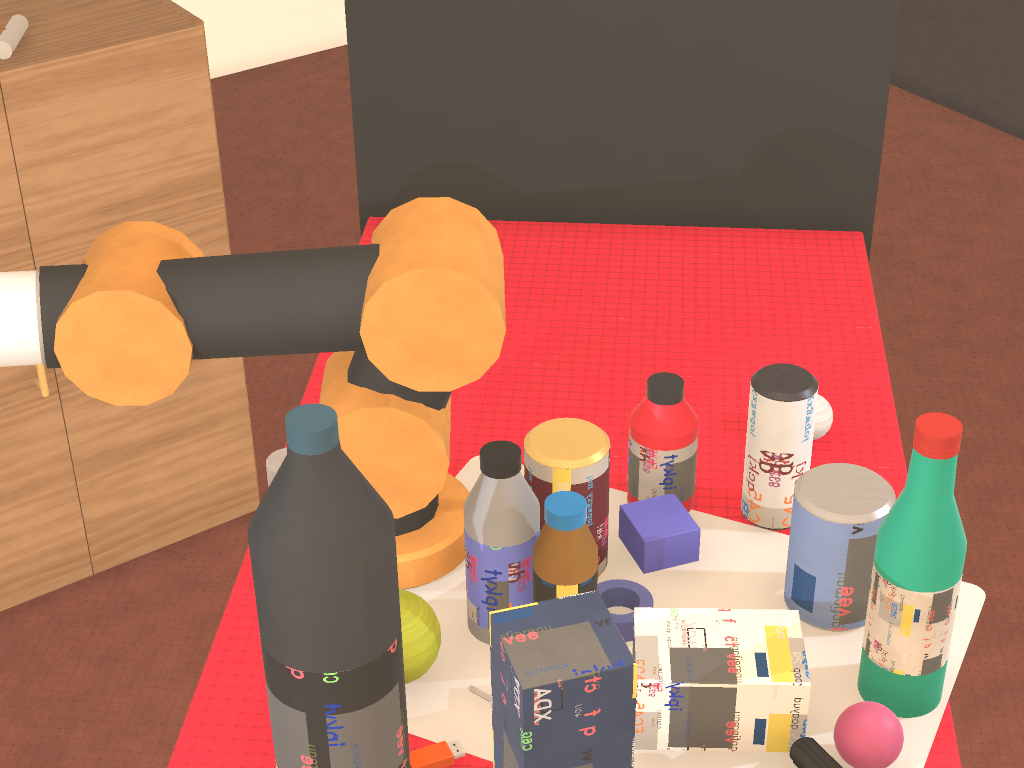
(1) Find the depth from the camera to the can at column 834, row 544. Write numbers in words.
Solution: Four feet.
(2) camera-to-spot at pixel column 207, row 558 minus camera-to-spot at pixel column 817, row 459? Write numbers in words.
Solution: Five feet.
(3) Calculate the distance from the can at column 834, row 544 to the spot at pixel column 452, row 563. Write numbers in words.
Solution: One foot.
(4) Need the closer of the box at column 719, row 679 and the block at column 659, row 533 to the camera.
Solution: The box.
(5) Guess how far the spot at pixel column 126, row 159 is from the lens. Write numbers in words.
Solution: Eight feet.
